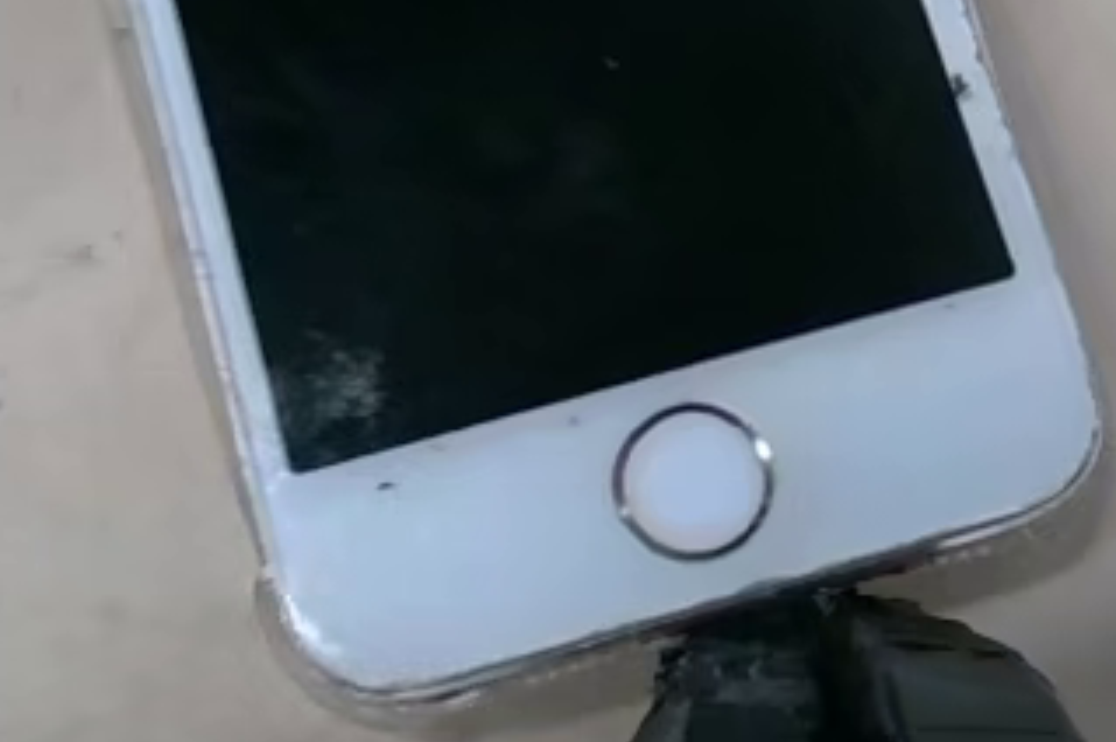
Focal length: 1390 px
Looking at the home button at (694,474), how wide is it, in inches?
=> 0.4in
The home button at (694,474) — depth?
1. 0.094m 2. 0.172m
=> 1
